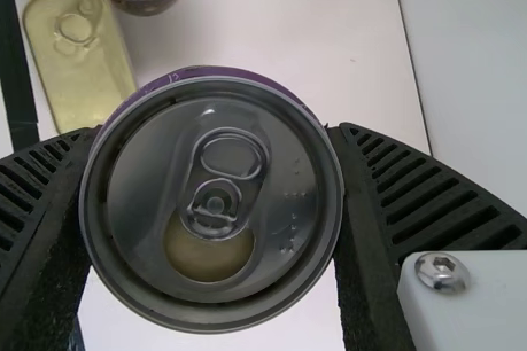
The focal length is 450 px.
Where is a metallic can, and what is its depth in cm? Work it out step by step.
Pixel: (211, 187)
Endpoints: (192, 330), (230, 68)
Apparent size = √((230 - 192)² + (330 - 68)²) = 265 px
Real size ≈ 5.5 cm
Depth = focal length × real size / apparent size = 450 × 5.5 / 265 = 9.3 cm
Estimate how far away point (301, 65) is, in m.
0.366
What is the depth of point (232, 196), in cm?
9.3
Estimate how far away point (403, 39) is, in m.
0.388
